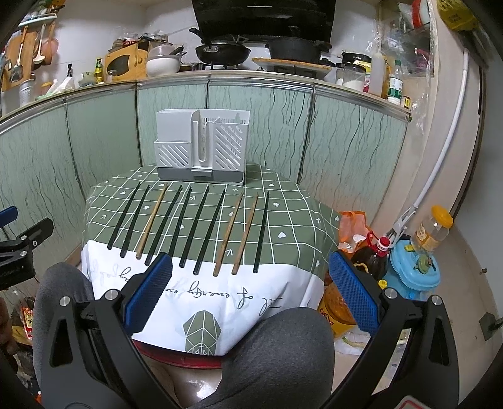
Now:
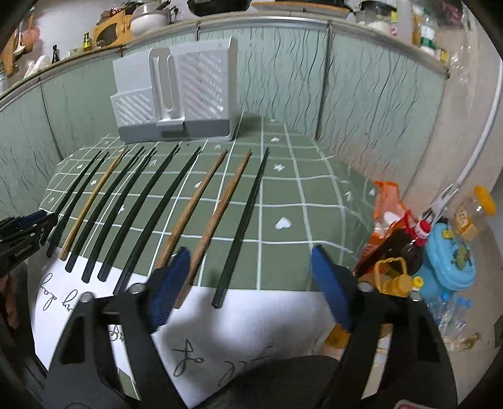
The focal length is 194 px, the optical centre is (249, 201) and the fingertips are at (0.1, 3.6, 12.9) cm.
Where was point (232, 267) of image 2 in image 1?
[259, 254]
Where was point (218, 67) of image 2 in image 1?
[240, 136]
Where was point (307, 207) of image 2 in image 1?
[294, 226]
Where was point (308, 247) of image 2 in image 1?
[296, 246]
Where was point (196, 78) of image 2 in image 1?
[224, 142]
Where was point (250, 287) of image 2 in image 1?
[270, 263]
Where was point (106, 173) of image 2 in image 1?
[158, 202]
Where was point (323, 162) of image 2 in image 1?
[304, 200]
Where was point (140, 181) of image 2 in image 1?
[189, 209]
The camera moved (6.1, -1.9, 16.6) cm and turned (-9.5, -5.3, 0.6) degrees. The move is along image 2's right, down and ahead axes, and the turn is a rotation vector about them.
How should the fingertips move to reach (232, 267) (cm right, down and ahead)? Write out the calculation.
In image 1: (259, 254)
Lens distortion: small
With the camera's turn undone = (259, 254) rotated by (9.5, 5.3, -0.6) degrees = (277, 221)
Disparity in y = 221 - 267 = -46 px
Pixels from centre = 221 - 201 = 20 px
Depth = (focal length * move down - pixels from centre * move ahead) / disparity = (194 * (-1.9) - 20 * 16.6) / (-46) = (-368.6 - 332) / (-46) = -700.6 / (-46) = 15.2 cm
Right of the camera ≈ -1.4 cm
Down from the camera ≈ 5.4 cm
Offset = (right, down, depth) - fingertips = (-1.4, 5.4, 15.2) - (0.1, 3.6, 12.9) = (-1.5, 1.8, 2.3) cm
If I closed now, would that point be between the fingertips? no
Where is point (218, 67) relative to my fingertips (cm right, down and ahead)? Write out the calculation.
In image 1: (240, 136)
Lens distortion: too large to triangulate
Depth by eye ≈ 23.6 cm
Right of the camera ≈ -4.6 cm
Down from the camera ≈ -20.0 cm
Offset = (right, down, depth) - fingertips = (-4.6, -20.0, 23.6) - (0.1, 3.6, 12.9) = (-4.7, -23.6, 10.7) cm
If I closed now, would that point be between the fingertips? no
